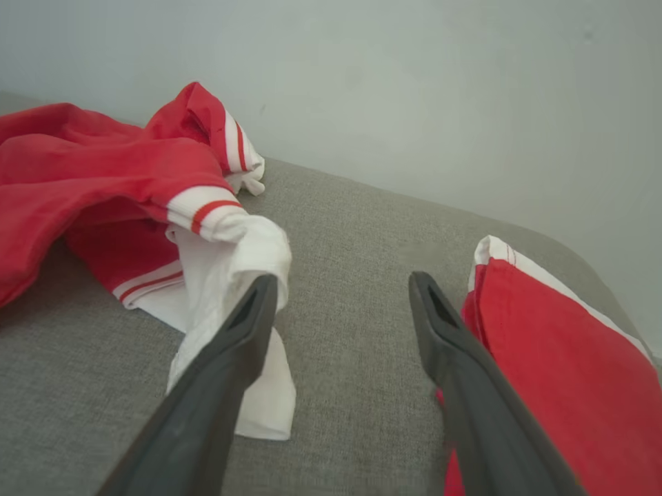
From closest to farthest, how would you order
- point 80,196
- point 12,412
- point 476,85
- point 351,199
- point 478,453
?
point 478,453, point 12,412, point 80,196, point 351,199, point 476,85

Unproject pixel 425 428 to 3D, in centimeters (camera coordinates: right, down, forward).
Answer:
(4.7, 9.1, 16.1)

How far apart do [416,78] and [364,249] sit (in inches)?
11.35

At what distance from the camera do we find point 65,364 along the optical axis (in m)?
0.150

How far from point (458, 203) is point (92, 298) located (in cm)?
47.0

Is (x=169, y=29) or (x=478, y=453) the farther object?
(x=169, y=29)

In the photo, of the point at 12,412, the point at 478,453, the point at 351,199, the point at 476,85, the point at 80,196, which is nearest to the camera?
the point at 478,453

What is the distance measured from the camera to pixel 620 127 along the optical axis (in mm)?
418

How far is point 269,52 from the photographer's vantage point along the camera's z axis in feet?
1.491

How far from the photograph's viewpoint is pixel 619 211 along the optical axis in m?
0.473

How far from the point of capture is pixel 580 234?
1.647 feet

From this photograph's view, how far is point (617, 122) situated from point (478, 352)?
0.512 metres

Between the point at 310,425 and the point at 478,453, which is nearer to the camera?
the point at 478,453

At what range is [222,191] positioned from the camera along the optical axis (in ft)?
0.551

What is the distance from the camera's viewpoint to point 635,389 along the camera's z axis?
0.171 meters

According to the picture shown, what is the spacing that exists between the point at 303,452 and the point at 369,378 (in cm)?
5.1

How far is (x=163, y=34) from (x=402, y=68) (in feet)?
1.020

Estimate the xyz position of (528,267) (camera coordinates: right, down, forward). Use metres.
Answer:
(0.114, 0.011, 0.188)

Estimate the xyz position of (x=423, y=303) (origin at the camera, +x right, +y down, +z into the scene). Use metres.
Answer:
(0.027, 0.016, 0.097)

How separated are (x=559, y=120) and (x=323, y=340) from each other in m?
0.442

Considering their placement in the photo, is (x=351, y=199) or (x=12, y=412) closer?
(x=12, y=412)

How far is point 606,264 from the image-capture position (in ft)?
1.710

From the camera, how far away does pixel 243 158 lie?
255 mm
